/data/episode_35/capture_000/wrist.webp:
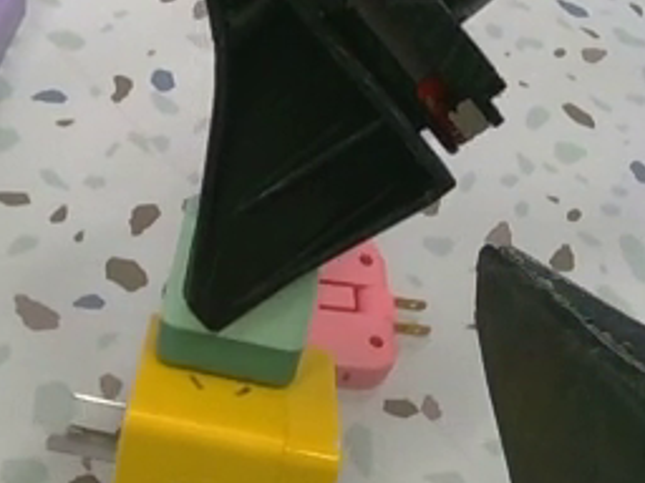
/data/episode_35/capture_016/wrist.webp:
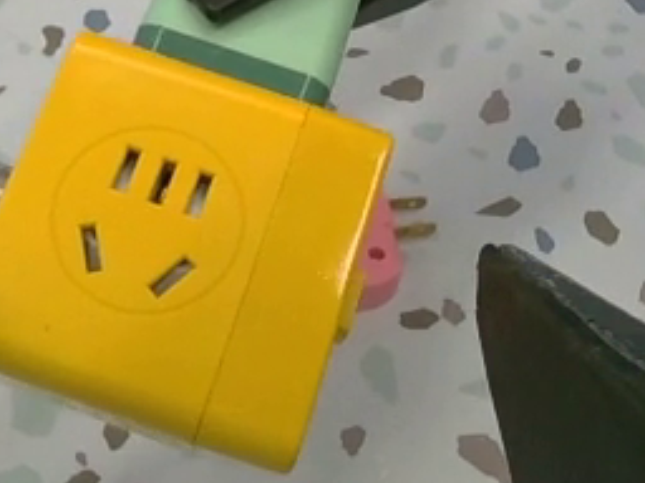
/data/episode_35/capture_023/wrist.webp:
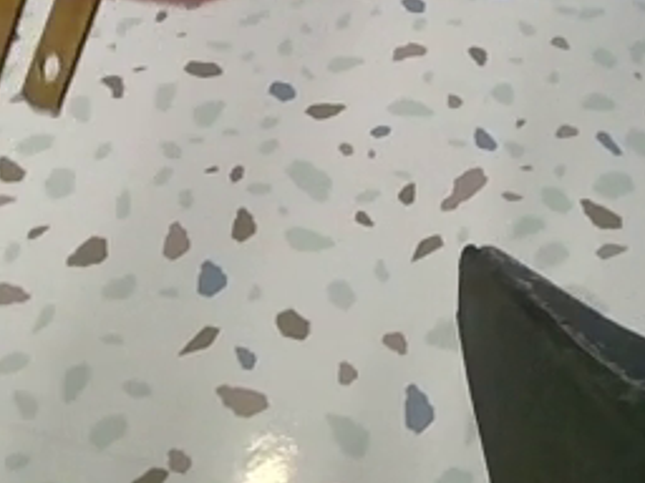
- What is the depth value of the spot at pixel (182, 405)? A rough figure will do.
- 15 in
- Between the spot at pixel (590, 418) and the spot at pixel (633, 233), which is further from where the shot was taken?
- the spot at pixel (633, 233)
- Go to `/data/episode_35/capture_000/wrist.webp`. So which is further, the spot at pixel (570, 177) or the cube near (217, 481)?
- the spot at pixel (570, 177)
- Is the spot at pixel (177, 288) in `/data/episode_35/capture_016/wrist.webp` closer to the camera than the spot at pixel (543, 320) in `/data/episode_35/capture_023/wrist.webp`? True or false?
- false
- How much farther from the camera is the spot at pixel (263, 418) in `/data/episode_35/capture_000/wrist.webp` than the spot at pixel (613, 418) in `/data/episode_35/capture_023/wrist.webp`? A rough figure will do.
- 7 in
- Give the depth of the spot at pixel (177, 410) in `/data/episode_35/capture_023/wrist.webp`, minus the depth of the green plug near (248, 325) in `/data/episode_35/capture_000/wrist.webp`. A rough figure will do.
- 4 in
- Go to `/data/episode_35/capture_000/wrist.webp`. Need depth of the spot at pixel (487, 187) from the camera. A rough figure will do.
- 19 in
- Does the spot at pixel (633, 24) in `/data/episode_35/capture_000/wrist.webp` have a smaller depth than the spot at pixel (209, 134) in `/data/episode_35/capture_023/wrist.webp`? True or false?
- false
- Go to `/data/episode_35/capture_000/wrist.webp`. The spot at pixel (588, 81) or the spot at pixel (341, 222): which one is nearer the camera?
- the spot at pixel (341, 222)
